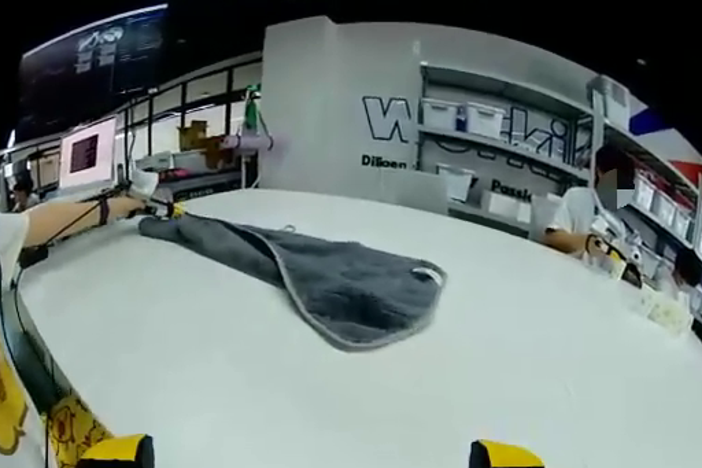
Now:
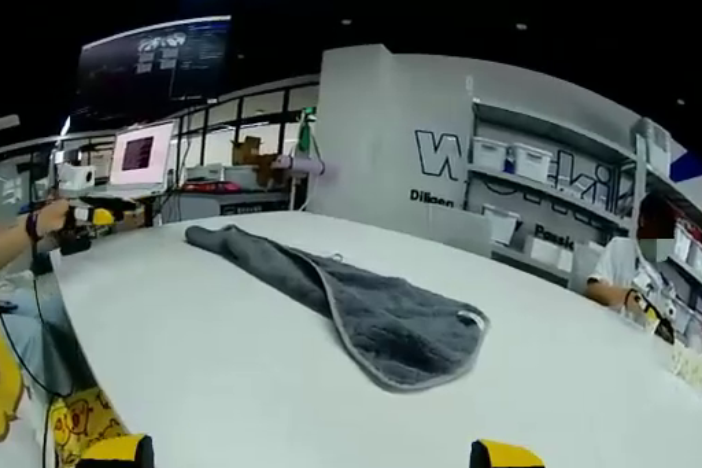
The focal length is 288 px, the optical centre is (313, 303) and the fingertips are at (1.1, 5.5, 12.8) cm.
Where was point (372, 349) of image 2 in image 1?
[326, 313]
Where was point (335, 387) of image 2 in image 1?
[294, 354]
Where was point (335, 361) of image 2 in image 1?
[294, 330]
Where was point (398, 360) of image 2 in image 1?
[353, 320]
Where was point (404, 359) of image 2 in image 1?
[359, 319]
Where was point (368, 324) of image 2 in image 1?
[320, 289]
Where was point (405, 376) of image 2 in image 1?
[361, 335]
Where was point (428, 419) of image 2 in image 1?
[390, 374]
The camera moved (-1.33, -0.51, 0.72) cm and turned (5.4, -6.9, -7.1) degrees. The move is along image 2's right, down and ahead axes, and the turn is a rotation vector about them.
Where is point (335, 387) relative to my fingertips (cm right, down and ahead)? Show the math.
In image 1: (294, 354)
Lens distortion: too large to triangulate
Depth by eye ≈ 26.6 cm
Right of the camera ≈ 2.1 cm
Down from the camera ≈ 8.0 cm
Offset = (right, down, depth) − fingertips = (2.1, 8.0, 26.6) − (1.1, 5.5, 12.8) = (1.0, 2.5, 13.8) cm
Is that point where the fingertips would close? no
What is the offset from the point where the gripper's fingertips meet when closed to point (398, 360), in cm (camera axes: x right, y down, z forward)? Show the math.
In image 1: (353, 320)
Lens distortion: too large to triangulate
Depth by eye ≈ 29.8 cm
Right of the camera ≈ 9.1 cm
Down from the camera ≈ 6.1 cm
Offset = (right, down, depth) − fingertips = (9.1, 6.1, 29.8) − (1.1, 5.5, 12.8) = (8.0, 0.6, 17.0) cm
Is that point where the fingertips would close? no
